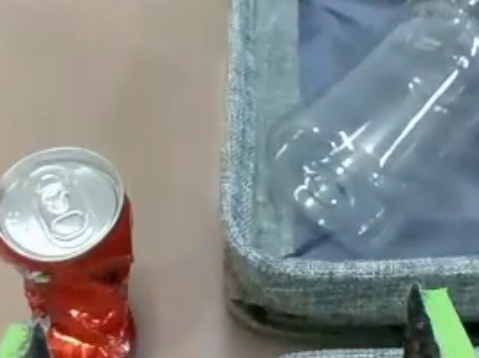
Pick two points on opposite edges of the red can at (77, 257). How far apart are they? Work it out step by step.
True span ~ 4.9 cm
Edge pixels: (7, 259), (133, 256)
Apparent span = sqrt((133 - 7)**2 + (259 - 256)**2) = 126 px
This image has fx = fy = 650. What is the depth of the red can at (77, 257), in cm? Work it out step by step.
Distance from the camera = focal length * true span / apparent span = 650 * 4.9 / 126 = 25.3 cm
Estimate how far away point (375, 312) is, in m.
0.259
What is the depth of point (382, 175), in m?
0.336
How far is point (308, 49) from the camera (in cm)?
42.3
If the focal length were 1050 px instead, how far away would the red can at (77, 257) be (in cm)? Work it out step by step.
Distance from the camera = focal length * true span / apparent span = 1050 * 4.9 / 126 = 40.8 cm
